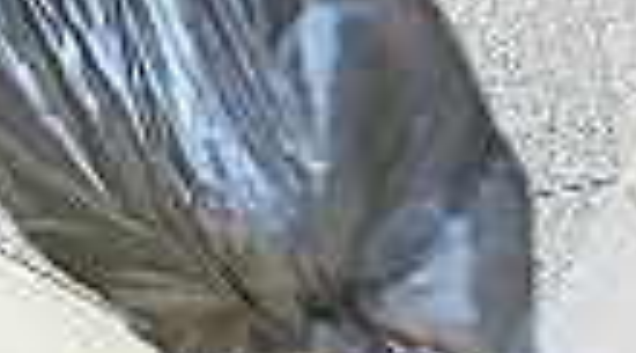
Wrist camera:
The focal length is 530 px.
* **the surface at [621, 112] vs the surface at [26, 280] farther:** The surface at [621, 112]
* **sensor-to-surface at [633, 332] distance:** 1036mm
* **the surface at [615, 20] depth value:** 1077mm
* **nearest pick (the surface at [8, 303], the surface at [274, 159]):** The surface at [274, 159]
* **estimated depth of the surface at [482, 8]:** 970mm
